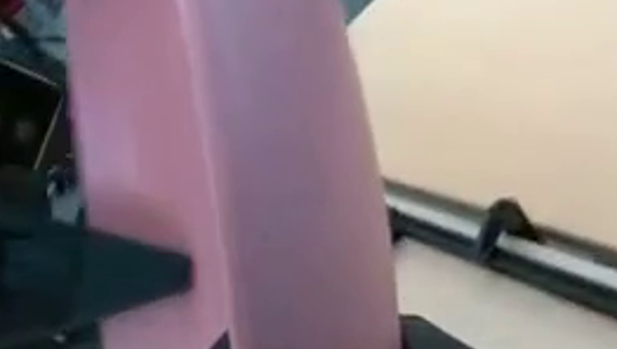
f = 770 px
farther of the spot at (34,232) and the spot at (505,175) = spot at (505,175)
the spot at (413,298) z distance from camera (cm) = 82
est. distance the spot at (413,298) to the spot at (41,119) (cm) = 58
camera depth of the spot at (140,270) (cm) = 23
